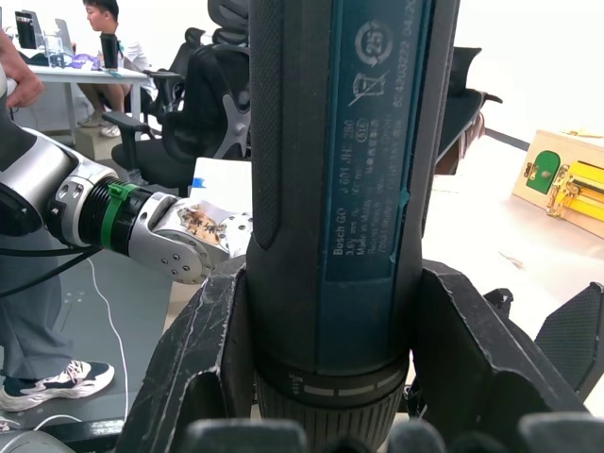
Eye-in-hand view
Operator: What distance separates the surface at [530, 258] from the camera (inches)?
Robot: 19 inches.
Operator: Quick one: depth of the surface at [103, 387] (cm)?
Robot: About 102 centimeters from the camera.
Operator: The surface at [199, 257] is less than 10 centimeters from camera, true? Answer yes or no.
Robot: No
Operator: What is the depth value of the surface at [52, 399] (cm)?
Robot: The camera is 99 centimeters from the surface at [52, 399].
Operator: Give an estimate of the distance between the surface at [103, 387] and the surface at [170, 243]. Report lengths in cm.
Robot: About 99 centimeters.
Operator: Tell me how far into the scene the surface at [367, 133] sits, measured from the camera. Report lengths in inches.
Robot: Estimated at 2 inches.
